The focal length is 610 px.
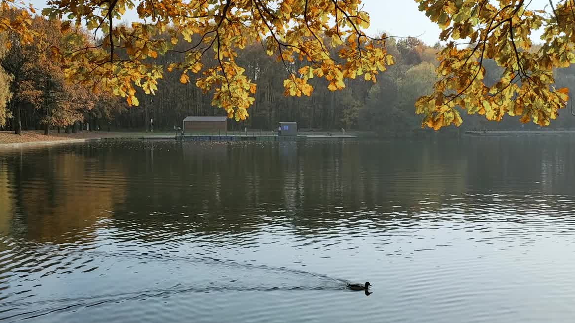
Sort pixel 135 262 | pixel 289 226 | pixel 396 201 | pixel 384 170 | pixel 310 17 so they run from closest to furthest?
1. pixel 310 17
2. pixel 135 262
3. pixel 289 226
4. pixel 396 201
5. pixel 384 170

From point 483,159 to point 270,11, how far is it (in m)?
36.5

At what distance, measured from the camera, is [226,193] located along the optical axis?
2287cm

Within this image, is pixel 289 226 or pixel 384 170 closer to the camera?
pixel 289 226

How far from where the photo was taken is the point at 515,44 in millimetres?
7410

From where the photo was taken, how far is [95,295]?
32.7 ft

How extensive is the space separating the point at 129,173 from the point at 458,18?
25.1 meters

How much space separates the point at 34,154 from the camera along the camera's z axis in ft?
143

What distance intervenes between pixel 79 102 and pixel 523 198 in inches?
2187

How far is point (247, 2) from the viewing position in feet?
30.7

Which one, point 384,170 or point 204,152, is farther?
point 204,152

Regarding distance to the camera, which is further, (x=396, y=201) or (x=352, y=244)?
(x=396, y=201)

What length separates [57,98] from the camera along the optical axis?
6401 centimetres

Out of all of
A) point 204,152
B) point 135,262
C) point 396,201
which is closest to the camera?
point 135,262

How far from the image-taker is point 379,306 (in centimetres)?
971

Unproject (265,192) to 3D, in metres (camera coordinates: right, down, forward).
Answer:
(-0.84, 1.19, 23.04)

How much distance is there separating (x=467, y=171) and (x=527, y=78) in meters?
26.7

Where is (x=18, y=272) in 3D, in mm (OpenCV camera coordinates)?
(-4928, 2033, 11187)

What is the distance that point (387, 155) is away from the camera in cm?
4625

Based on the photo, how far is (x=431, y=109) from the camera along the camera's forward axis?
716 centimetres

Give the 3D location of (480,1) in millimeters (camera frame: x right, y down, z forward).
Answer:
(2547, -2116, 8105)

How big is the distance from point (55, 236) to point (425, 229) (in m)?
9.11

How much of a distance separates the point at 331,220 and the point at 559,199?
9.35m
